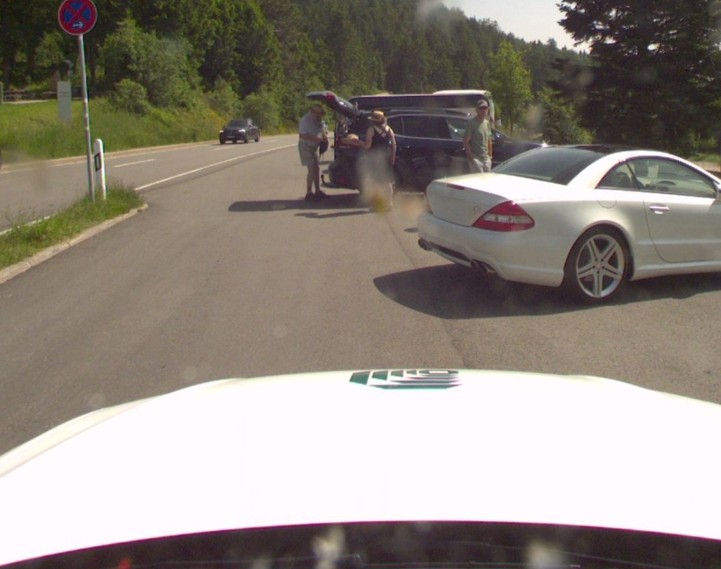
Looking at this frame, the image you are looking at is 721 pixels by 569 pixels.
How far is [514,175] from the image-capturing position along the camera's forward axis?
599 cm

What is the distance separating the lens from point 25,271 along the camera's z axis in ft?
23.0

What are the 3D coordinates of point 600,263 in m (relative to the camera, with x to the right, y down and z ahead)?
(2.08, -0.18, 5.74)

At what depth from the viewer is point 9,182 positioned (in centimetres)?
1756

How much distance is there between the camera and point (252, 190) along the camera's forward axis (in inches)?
542

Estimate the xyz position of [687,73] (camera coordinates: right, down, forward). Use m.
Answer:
(8.92, -5.53, 16.86)

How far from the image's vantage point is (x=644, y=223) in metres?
5.78

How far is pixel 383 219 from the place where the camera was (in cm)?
987

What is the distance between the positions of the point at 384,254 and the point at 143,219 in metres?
4.40

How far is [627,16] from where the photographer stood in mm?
17670

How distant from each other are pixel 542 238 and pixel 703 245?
5.87ft

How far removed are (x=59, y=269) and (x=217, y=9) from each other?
245ft

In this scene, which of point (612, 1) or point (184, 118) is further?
point (184, 118)

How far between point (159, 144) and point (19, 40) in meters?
27.4

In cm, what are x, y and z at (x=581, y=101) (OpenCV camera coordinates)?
(688, -546, 1962)

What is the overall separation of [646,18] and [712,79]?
2555 millimetres

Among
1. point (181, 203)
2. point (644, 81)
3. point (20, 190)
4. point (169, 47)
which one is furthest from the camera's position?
point (169, 47)

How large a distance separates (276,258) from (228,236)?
4.76 ft

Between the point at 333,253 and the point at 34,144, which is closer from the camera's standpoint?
the point at 333,253

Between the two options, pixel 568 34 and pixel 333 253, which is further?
pixel 568 34

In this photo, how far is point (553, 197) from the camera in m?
5.51

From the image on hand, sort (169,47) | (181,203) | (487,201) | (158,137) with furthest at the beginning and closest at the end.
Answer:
(169,47) > (158,137) > (181,203) > (487,201)

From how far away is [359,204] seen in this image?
11.3m
